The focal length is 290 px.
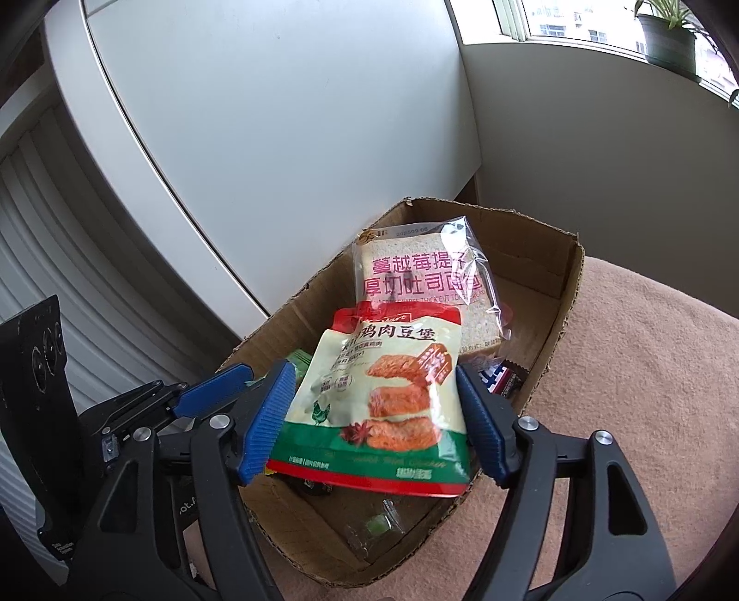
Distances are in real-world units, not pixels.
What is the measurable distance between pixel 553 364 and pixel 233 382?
0.22 meters

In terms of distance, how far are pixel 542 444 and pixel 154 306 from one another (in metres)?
0.41

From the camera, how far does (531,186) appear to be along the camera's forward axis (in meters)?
0.58

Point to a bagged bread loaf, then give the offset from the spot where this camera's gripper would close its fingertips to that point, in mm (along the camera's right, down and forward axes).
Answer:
(425, 287), offset (31, -39, 38)

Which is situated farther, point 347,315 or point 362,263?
point 362,263

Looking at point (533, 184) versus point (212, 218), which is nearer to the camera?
point (212, 218)

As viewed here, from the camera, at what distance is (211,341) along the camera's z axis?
37.2cm

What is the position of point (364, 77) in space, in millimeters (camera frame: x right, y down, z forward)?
(-8, -275, 291)

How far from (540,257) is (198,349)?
0.43m

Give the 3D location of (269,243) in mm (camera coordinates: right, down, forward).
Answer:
(-102, -48, 273)

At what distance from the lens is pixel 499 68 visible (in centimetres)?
41.3

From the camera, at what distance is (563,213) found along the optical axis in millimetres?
564

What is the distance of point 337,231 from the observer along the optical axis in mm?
340

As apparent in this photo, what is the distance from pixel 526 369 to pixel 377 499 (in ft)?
0.43

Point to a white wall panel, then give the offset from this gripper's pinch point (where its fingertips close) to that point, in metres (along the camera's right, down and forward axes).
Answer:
(277, 139), offset (-0.093, -0.186, 0.112)

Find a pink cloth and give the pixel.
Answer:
[638, 416]

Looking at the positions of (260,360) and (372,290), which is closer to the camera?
(372,290)

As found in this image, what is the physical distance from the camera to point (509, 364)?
0.17 meters

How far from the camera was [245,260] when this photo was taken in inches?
10.09

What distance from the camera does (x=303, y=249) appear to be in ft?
1.01
